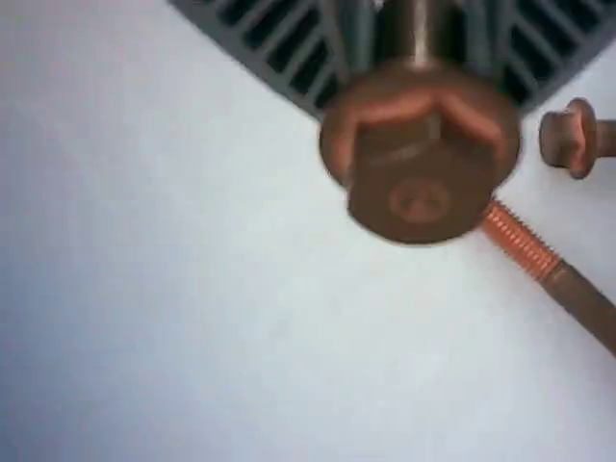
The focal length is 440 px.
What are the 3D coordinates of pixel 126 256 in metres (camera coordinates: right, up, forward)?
(-0.099, -0.018, 0.253)

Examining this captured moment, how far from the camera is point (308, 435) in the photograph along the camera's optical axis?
0.863 ft

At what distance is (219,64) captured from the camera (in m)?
0.227

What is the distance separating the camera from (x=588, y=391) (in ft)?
0.807

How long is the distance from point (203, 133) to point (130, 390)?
162 mm

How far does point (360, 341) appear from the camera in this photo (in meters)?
0.252

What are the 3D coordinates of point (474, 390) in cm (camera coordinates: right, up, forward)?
(10.0, -9.4, 25.0)

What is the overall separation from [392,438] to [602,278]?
0.146 meters

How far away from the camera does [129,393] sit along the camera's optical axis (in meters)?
0.268

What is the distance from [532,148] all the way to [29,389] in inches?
12.69

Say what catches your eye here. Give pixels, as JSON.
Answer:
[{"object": "bolt", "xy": [419, 159]}]

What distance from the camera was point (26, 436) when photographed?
0.279 metres

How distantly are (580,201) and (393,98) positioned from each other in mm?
209

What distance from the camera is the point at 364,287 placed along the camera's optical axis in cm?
24.6

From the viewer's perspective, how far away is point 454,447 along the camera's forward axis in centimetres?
25.5
